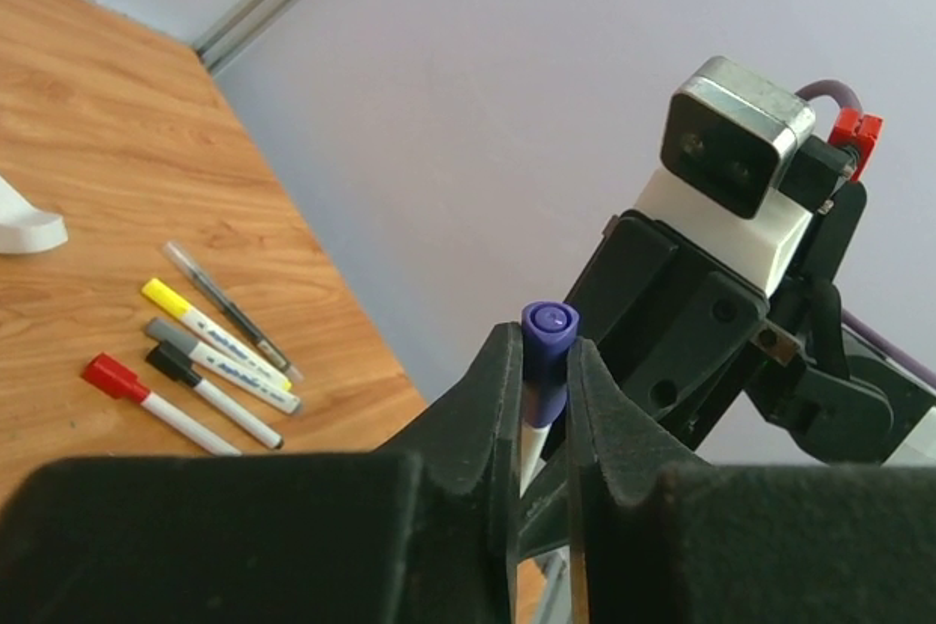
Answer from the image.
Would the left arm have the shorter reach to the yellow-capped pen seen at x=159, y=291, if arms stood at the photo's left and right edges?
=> Yes
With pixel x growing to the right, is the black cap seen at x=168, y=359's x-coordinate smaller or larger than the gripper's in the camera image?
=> Smaller
